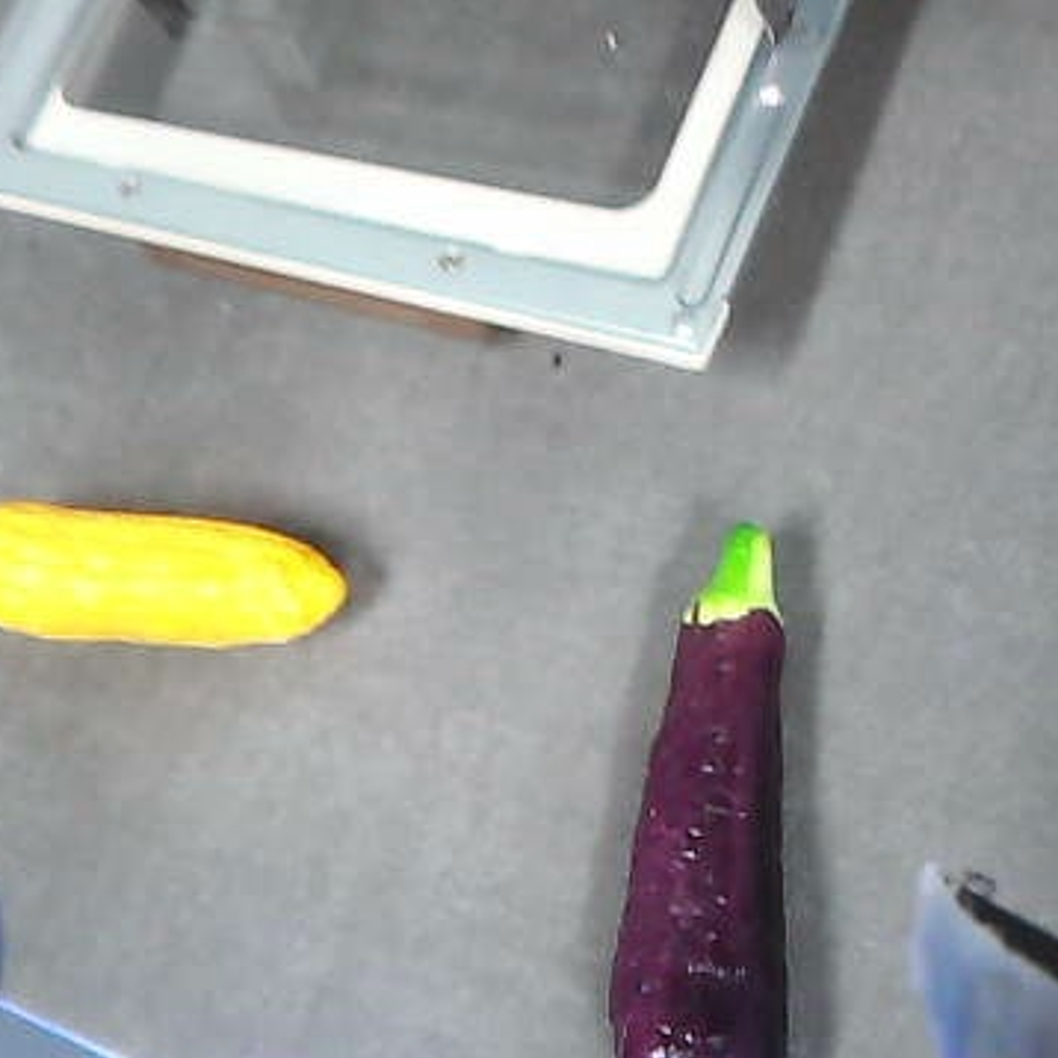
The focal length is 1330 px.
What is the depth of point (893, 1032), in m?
0.355
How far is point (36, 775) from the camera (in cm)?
44.7
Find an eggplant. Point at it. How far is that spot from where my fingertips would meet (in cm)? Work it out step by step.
Where the fingertips would meet: pixel (474, 912), depth ≈ 13.4 cm
Eggplant: pixel (698, 976), depth ≈ 33.6 cm
Forward = object depth - fingertip depth = 33.6 - 13.4 = 20.2 cm
Right of the fingertips ≈ 5.6 cm
Down from the fingertips ≈ 5.5 cm
Total distance = √(forward² + right² + down²) = √(20.2² + 5.6² + 5.5²) = 21.7 cm
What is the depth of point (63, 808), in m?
0.441
